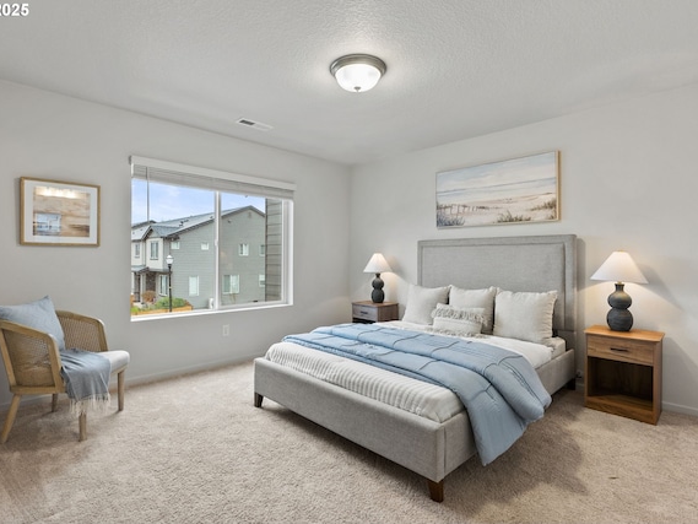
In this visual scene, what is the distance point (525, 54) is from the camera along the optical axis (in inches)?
97.4

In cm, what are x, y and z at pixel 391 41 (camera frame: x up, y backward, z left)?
(137, -236, -27)

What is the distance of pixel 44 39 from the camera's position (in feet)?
8.10

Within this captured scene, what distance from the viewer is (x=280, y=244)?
494 cm

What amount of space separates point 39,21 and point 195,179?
5.98 feet

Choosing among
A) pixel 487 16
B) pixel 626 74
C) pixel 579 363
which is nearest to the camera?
pixel 487 16

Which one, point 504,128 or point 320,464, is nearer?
point 320,464

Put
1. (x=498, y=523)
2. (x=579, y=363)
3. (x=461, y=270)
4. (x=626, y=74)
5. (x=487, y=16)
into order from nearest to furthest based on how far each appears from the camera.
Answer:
1. (x=498, y=523)
2. (x=487, y=16)
3. (x=626, y=74)
4. (x=579, y=363)
5. (x=461, y=270)

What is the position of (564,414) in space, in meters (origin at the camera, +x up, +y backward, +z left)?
(-1.19, -2.91, -1.69)

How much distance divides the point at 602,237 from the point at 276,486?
3236mm

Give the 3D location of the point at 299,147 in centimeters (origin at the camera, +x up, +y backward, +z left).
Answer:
(139, -468, 59)

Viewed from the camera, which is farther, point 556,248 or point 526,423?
point 556,248

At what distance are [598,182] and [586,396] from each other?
1857 millimetres

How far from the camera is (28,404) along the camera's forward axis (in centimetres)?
315

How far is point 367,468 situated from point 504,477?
766mm

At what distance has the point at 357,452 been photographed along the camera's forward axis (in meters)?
2.41

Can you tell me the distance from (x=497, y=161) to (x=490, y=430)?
112 inches

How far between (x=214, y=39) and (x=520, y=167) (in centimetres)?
293

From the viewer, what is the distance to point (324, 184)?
5231mm

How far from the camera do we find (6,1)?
2153 millimetres

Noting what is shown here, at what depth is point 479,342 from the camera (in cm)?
285

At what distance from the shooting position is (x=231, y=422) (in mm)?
2850

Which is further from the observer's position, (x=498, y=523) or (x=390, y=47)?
(x=390, y=47)
